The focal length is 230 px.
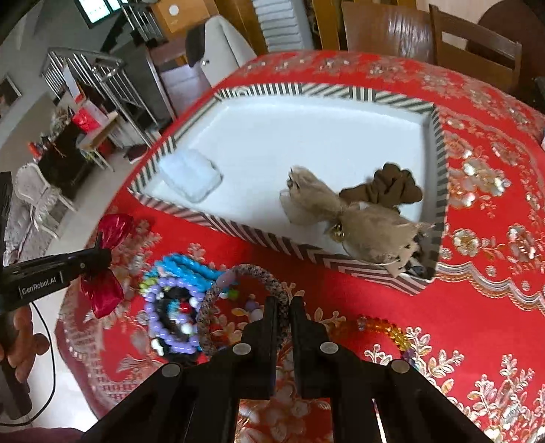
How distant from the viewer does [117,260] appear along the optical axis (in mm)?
240

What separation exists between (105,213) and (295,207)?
0.319 metres

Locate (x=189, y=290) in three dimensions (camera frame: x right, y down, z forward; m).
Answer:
(-0.070, 0.056, 0.175)

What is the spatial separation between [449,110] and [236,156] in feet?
1.066

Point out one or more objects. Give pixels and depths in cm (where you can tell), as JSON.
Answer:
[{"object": "speckled woven bracelet", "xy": [239, 275]}, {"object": "dark brown scrunchie", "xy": [391, 190], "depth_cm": 16.0}, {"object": "striped tray", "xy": [276, 242], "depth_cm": 16.5}, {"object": "tan drawstring pouch", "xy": [365, 223], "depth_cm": 13.5}]

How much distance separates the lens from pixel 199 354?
15.3 cm

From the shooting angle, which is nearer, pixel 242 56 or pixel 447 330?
pixel 447 330

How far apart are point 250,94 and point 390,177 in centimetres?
26.1

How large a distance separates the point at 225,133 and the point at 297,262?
0.222m

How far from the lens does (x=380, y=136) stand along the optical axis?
22.9cm

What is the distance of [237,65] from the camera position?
70.6 cm

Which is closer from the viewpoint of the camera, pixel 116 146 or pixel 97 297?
pixel 97 297

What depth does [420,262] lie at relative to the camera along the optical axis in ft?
0.435

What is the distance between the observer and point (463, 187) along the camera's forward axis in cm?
17.2

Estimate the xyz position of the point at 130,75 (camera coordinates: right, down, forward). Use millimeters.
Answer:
(-1287, -1379, 1483)

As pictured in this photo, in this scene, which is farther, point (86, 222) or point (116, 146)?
point (116, 146)

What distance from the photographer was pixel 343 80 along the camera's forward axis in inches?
13.06

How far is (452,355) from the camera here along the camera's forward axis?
10.5 cm
